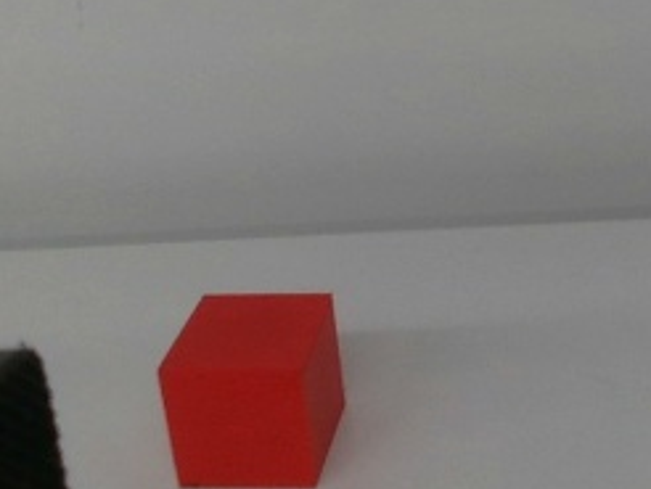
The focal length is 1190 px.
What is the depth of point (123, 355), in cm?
50.1
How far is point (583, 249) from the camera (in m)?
0.567
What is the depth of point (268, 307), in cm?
42.9
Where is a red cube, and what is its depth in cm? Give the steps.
Position in the image: (250, 374)
Endpoints: (251, 294), (251, 485)
Size in pixels = 485 − 294 = 191 px
True size ≈ 6.6 cm
Distance from the camera = focal length × true size ÷ size in pixels = 1190 × 6.6 ÷ 191 = 41.1 cm
